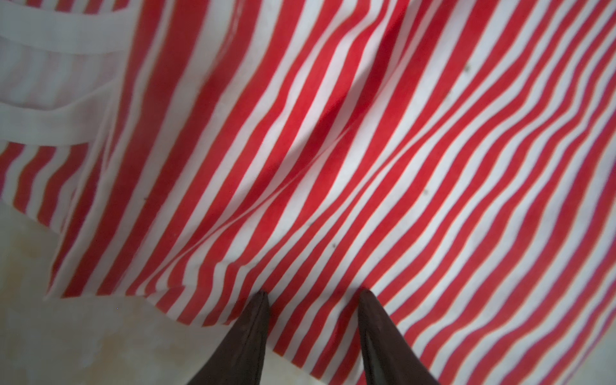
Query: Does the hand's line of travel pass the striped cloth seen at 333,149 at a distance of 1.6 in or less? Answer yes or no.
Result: No.
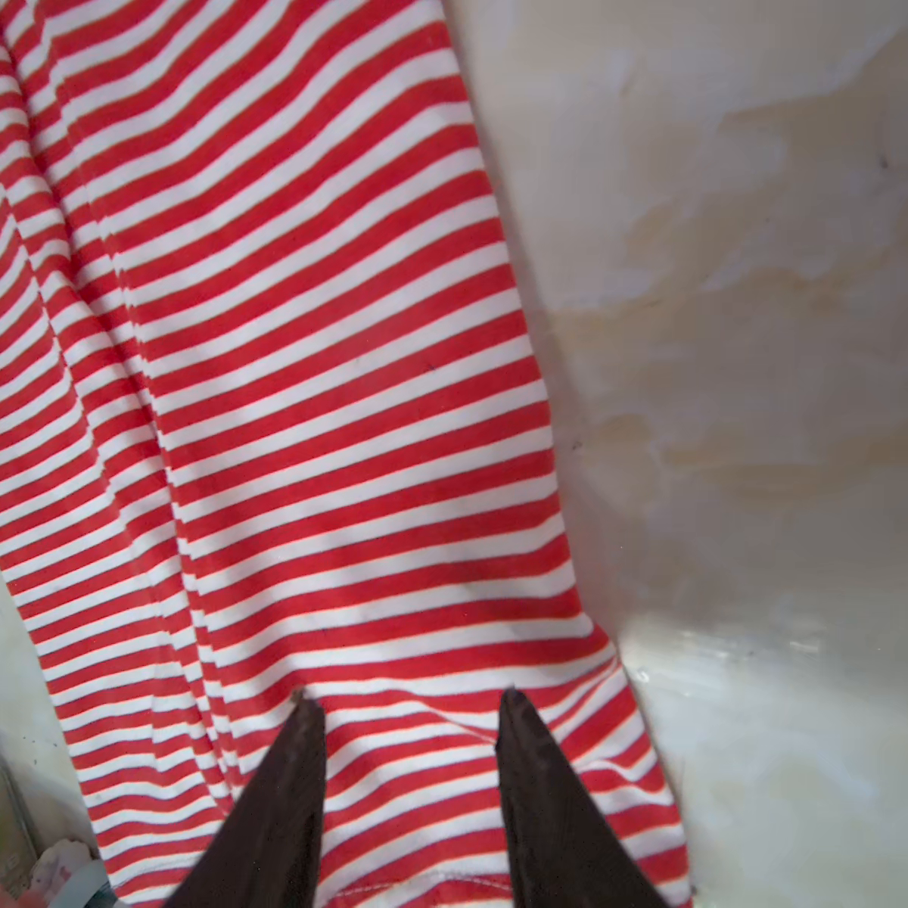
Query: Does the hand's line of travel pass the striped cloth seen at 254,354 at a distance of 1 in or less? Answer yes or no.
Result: No.
